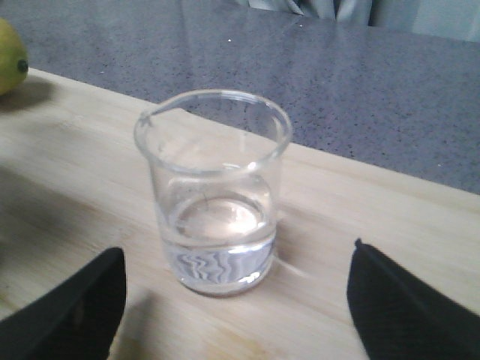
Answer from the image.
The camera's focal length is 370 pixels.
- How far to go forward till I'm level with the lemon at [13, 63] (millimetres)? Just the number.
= 146
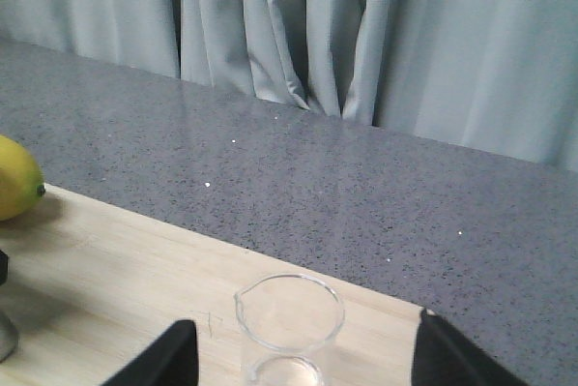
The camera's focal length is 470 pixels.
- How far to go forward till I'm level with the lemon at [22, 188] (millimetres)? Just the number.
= 219
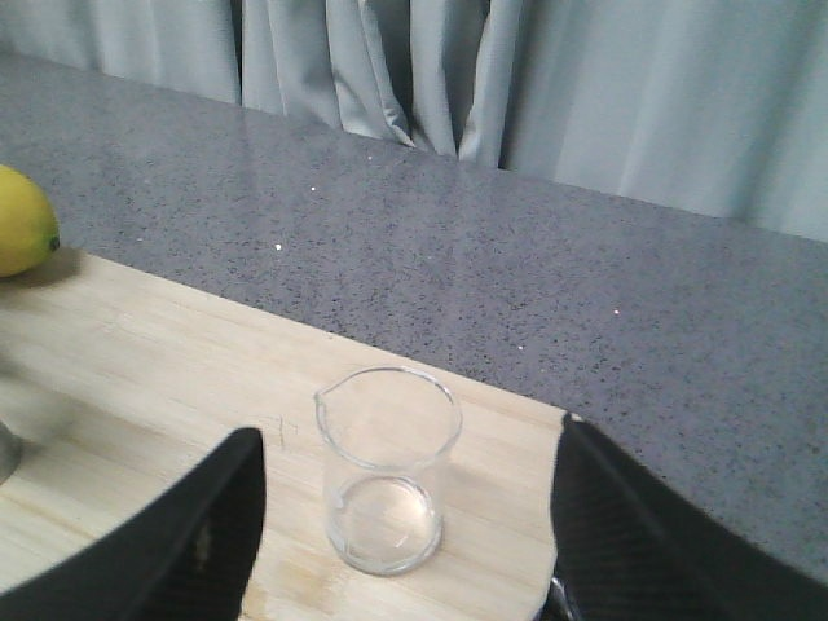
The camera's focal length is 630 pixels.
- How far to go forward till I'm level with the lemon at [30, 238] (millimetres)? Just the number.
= 221
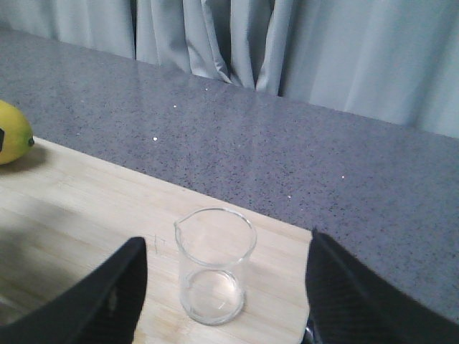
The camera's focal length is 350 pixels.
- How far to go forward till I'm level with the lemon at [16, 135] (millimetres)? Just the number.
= 217
